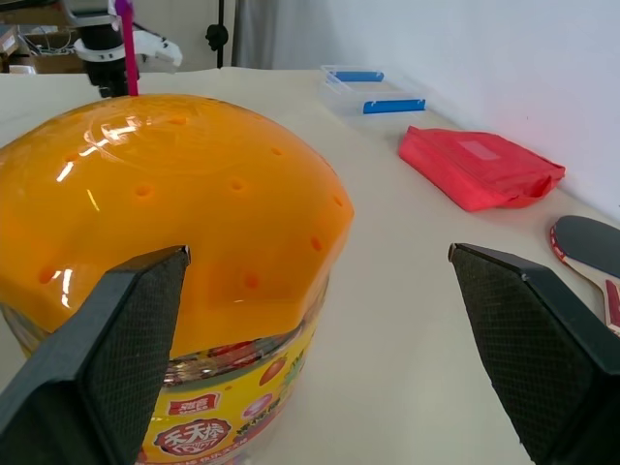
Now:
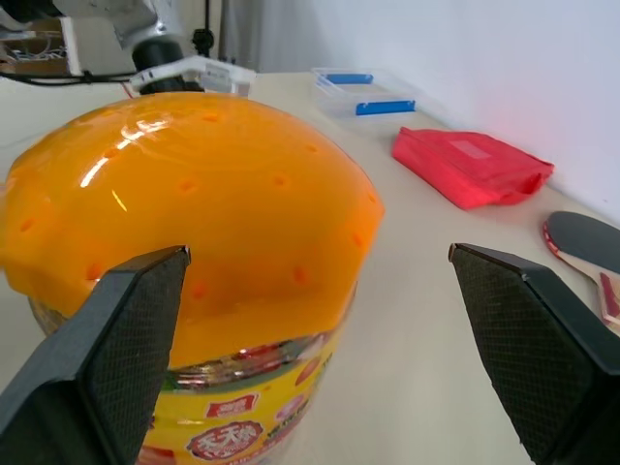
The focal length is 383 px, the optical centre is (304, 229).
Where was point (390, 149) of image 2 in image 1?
[397, 148]
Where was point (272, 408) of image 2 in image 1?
[238, 406]
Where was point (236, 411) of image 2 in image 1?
[199, 409]
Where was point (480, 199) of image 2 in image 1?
[486, 201]
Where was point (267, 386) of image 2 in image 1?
[228, 385]
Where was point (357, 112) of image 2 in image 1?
[365, 111]
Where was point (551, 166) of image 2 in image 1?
[562, 169]
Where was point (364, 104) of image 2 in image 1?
[372, 102]
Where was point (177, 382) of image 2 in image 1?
hidden
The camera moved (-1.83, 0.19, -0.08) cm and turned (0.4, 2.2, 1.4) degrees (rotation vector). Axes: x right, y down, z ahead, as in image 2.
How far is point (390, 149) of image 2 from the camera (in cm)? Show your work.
In image 1: (397, 148)
Lens distortion: small
Without the rotation = (397, 148) rotated by (-0.4, -2.2, -1.4) degrees = (379, 149)
Disparity in x = 379 - 390 = -11 px
Pixels from centre = 379 - 304 = 75 px
Depth = (focal length × move right - pixels from centre × move ahead) / disparity = (383 × (-1.83) - 75 × (-0.08)) / (-11) = (-700.89 - (-6)) / (-11) = -694.89 / (-11) = 63.2 cm
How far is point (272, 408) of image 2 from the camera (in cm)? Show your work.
In image 1: (238, 406)
Lens distortion: small
Without the rotation = (238, 406) rotated by (-0.4, -2.2, -1.4) degrees = (227, 412)
Disparity in x = 227 - 272 = -45 px
Pixels from centre = 227 - 304 = -77 px
Depth = (focal length × move right - pixels from centre × move ahead) / disparity = (383 × (-1.83) - (-77) × (-0.08)) / (-45) = (-700.89 - 6.16) / (-45) = -707.05 / (-45) = 15.7 cm
